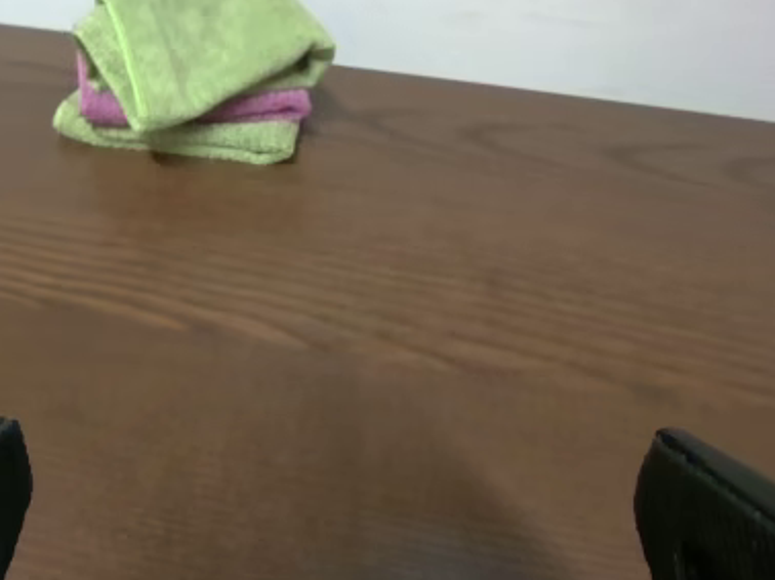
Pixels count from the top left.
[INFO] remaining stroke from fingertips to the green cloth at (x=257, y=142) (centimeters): 37
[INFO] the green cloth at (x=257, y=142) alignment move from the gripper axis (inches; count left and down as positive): [2, 3]
